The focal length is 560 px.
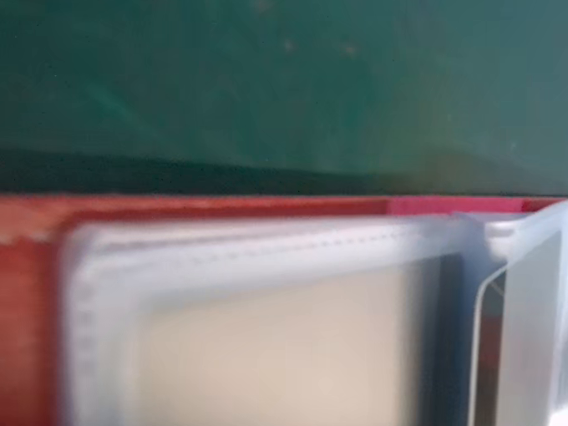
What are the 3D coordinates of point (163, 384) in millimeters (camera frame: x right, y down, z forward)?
(-12, 18, 68)

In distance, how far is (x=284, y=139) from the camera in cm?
7.7

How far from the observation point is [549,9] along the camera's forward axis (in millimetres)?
108

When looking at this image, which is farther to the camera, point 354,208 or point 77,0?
point 354,208

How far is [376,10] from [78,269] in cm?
4.9

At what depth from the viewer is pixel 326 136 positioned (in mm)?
80

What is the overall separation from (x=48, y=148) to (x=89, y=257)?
1.0 cm

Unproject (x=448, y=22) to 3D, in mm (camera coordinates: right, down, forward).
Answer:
(27, -30, 91)

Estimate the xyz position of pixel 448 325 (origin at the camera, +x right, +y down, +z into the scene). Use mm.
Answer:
(30, 20, 99)

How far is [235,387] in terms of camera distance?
0.074 metres

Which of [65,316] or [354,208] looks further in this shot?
[354,208]

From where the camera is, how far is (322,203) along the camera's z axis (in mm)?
81

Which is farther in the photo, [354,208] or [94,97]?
[354,208]

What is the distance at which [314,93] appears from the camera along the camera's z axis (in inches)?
3.09

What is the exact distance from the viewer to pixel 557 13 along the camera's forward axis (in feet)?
0.362

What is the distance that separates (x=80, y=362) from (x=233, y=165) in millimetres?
25

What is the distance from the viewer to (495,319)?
4.11 inches

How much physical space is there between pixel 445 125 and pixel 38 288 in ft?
0.209

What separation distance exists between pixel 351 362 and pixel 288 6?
48 mm

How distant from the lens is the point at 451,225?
0.095 m
